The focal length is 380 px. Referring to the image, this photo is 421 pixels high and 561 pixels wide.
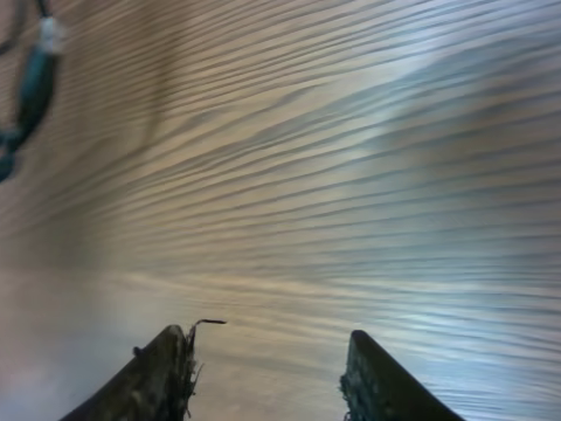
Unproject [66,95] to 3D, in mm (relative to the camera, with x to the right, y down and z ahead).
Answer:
(-173, -93, 301)

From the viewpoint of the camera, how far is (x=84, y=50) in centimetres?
27.5

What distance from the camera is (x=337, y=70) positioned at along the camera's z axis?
20.1 centimetres

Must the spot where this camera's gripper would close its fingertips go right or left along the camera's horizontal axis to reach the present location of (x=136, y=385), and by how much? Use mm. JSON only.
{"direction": "left", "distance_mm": 22}

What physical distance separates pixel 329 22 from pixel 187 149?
12.5 cm

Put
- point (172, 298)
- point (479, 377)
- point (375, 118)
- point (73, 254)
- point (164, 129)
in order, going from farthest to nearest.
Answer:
point (73, 254) > point (172, 298) > point (164, 129) > point (479, 377) > point (375, 118)

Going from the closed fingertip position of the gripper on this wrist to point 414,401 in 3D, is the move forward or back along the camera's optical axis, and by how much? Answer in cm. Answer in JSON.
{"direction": "back", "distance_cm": 3.4}

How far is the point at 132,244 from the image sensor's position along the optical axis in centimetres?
32.6

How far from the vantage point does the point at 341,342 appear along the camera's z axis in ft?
0.855

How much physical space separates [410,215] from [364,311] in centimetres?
7.3

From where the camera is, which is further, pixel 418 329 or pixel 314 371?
pixel 314 371

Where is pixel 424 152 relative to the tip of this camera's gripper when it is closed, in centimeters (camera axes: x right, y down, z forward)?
(7.6, -6.4, 10.1)

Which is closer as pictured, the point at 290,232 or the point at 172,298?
the point at 290,232

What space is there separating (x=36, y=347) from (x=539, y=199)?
569 mm

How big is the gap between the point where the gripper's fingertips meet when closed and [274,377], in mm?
230

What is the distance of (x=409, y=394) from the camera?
0.063m

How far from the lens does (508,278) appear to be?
19.9cm

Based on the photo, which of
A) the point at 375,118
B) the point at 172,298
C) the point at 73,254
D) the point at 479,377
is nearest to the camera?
the point at 375,118

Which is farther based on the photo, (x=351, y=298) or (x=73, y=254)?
(x=73, y=254)

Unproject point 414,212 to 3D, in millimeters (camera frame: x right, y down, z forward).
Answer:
(73, 1, 209)

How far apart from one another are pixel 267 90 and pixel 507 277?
0.166 metres

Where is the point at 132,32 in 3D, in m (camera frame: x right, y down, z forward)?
(-0.099, -0.120, 0.251)

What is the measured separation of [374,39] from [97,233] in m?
0.285

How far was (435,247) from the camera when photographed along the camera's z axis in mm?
210

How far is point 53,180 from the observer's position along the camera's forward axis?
34.7 centimetres

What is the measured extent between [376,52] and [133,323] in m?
0.322

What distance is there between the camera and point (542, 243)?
0.186 metres
